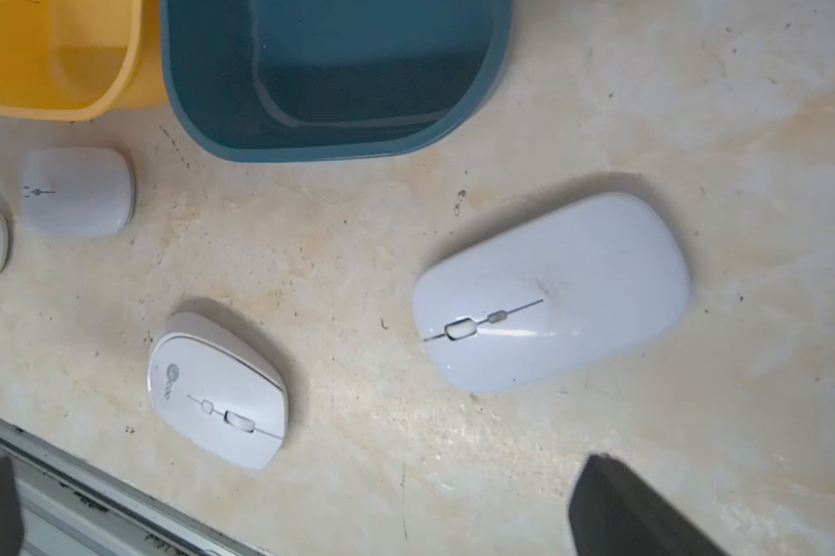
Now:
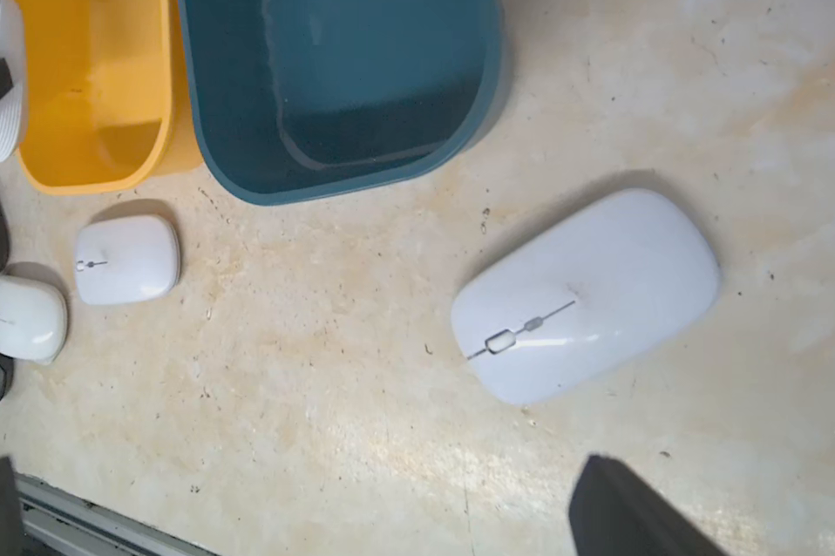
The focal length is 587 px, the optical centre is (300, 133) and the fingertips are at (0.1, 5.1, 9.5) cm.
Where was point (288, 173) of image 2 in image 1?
[260, 128]
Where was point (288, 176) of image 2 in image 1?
[260, 131]
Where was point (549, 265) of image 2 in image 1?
[522, 258]
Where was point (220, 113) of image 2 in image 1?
[191, 52]
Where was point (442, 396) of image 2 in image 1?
[392, 371]
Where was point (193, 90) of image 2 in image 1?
[164, 21]
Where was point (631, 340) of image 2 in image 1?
[592, 343]
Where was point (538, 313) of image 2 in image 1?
[504, 306]
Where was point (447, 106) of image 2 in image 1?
[439, 83]
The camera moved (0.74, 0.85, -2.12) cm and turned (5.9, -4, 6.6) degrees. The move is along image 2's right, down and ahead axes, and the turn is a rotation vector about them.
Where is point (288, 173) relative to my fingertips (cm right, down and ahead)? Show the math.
Same point in image 1: (260, 128)
Lens distortion: small, but non-square pixels can throw off triangulation
Depth ≈ 32.2 cm
Right of the camera ≈ -0.6 cm
Down from the camera ≈ 2.0 cm
Offset = (right, down, depth) - fingertips = (-0.6, 2.0, 32.2) - (0.1, 5.1, 9.5) = (-0.7, -3.1, 22.7) cm
Would closing now pinch that exact spot? no
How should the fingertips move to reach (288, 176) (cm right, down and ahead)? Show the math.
Same point in image 1: (260, 131)
Lens distortion: small, but non-square pixels can throw off triangulation
Depth ≈ 31.6 cm
Right of the camera ≈ -0.6 cm
Down from the camera ≈ 2.1 cm
Offset = (right, down, depth) - fingertips = (-0.6, 2.1, 31.6) - (0.1, 5.1, 9.5) = (-0.7, -3.0, 22.1) cm
Would closing now pinch that exact spot? no
